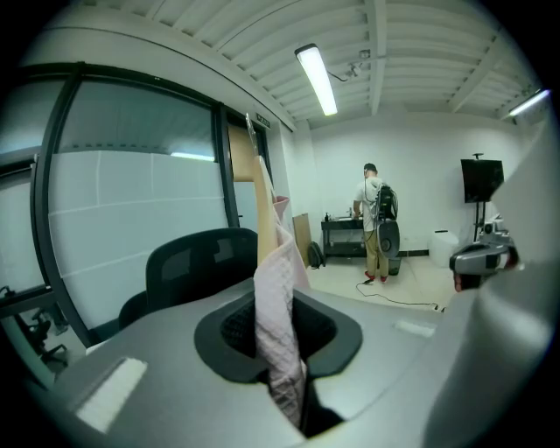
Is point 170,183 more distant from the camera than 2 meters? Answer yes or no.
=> No
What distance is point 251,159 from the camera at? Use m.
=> Point 251,159 sits about 1.845 meters away.
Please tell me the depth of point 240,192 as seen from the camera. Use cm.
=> 165.0 centimeters.
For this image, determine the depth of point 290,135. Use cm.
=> Point 290,135 sits about 226.2 centimeters away.
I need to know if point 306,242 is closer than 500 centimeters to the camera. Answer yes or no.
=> Yes
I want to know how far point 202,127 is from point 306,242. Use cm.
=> Around 238.0 centimeters.
